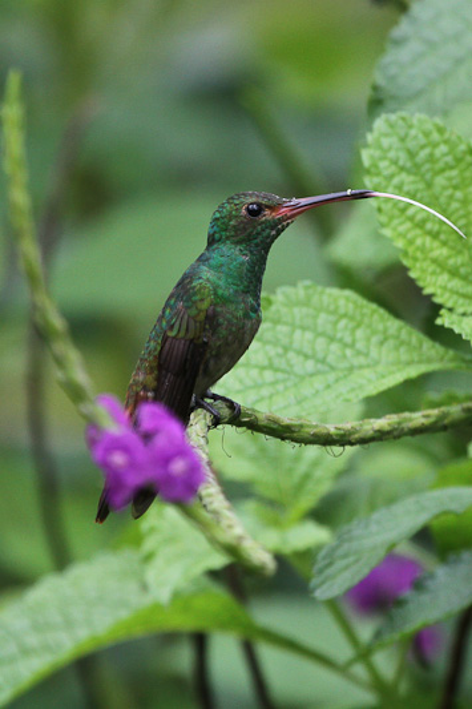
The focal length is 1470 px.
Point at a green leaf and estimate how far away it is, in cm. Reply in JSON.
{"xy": [327, 353], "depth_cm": 38.5}
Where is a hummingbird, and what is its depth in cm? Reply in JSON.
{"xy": [216, 307], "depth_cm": 33.3}
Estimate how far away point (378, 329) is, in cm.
39.0
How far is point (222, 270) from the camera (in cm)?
34.1
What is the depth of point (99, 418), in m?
0.259
